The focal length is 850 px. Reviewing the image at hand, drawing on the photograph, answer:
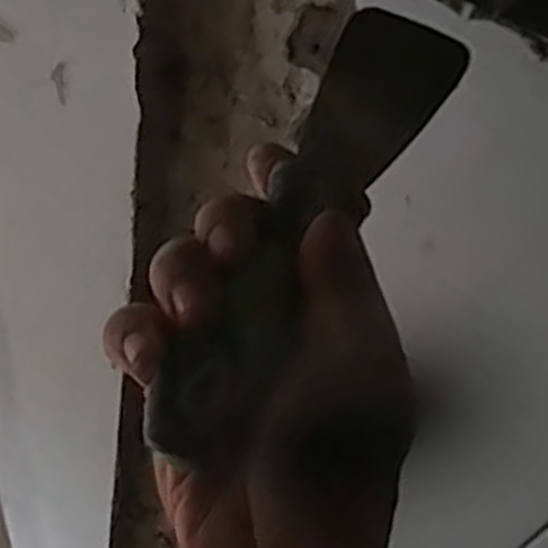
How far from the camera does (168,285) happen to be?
25.2 centimetres

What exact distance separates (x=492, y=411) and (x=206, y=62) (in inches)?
9.03

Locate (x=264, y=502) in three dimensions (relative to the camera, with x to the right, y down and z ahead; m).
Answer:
(-0.003, 0.067, 0.246)

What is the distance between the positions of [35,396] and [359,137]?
59.5cm

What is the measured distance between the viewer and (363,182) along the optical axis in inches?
11.57

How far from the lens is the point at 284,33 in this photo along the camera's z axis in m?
0.398

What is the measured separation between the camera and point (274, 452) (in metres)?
0.248

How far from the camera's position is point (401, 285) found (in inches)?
17.09

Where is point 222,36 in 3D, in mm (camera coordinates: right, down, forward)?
(-26, -116, 427)

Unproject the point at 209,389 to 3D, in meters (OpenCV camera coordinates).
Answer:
(-0.019, 0.034, 0.246)

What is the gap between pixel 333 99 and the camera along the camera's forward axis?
0.307 m

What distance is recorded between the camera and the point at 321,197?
0.909 ft

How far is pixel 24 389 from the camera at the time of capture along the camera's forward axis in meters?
0.801

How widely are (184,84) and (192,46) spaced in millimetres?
25

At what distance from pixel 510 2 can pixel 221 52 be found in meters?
0.154

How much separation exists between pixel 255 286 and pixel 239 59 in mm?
202

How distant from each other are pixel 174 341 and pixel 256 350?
0.025 m

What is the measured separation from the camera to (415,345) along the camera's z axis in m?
0.444
